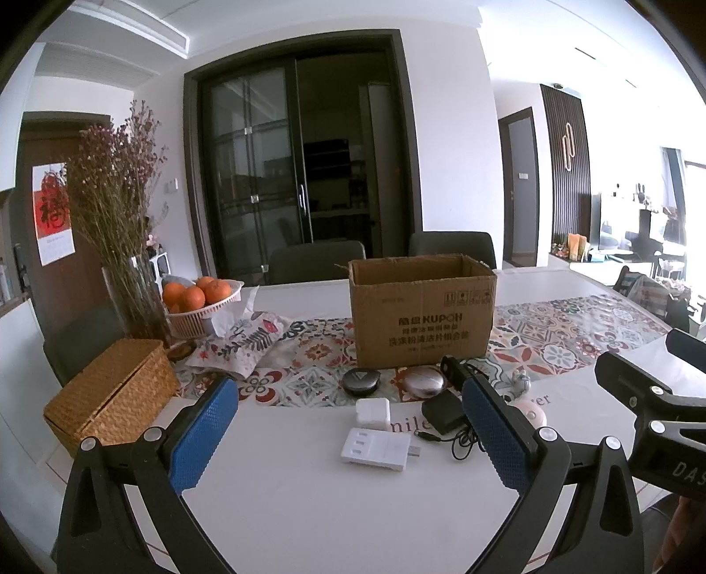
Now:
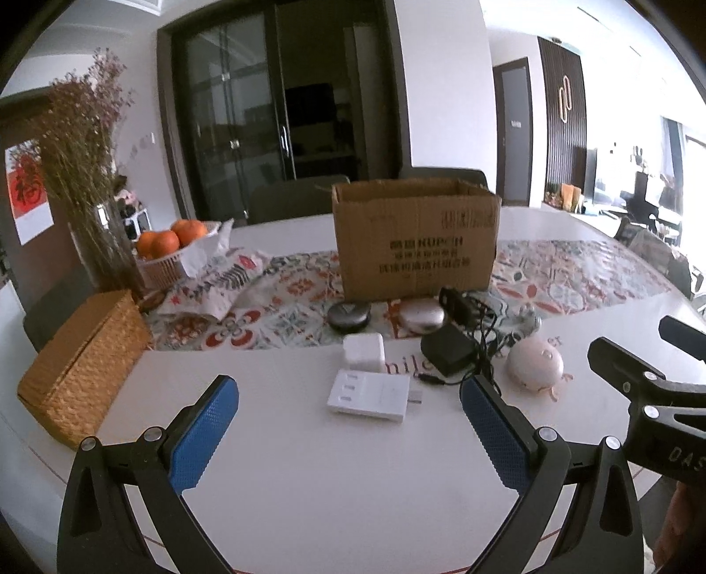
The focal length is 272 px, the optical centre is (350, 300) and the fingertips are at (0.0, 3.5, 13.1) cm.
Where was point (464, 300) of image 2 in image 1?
[462, 368]
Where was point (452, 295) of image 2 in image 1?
[451, 363]
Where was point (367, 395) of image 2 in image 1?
[374, 449]
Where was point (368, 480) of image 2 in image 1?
[372, 516]
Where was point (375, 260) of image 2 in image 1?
[385, 334]
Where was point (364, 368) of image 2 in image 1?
[372, 427]
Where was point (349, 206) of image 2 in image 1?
[364, 288]
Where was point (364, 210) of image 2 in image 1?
[377, 292]
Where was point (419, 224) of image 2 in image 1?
[424, 304]
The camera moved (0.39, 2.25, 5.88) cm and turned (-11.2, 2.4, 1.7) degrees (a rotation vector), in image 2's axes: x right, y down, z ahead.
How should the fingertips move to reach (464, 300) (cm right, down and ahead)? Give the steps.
Match in image 1: (462, 368)
Lens distortion: too large to triangulate
Depth ≈ 33.5 cm
Right of the camera ≈ 15.0 cm
Down from the camera ≈ 0.1 cm
Offset = (right, down, depth) - fingertips = (15.0, 0.1, 33.5) - (0.0, 3.5, 13.1) = (15.0, -3.4, 20.4) cm
Is that point where the fingertips would close? no
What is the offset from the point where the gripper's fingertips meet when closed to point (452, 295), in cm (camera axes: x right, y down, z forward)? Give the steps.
Match in image 1: (451, 363)
Lens distortion: too large to triangulate
Depth ≈ 34.8 cm
Right of the camera ≈ 13.7 cm
Down from the camera ≈ -0.7 cm
Offset = (right, down, depth) - fingertips = (13.7, -0.7, 34.8) - (0.0, 3.5, 13.1) = (13.7, -4.2, 21.7) cm
Is that point where the fingertips would close? no
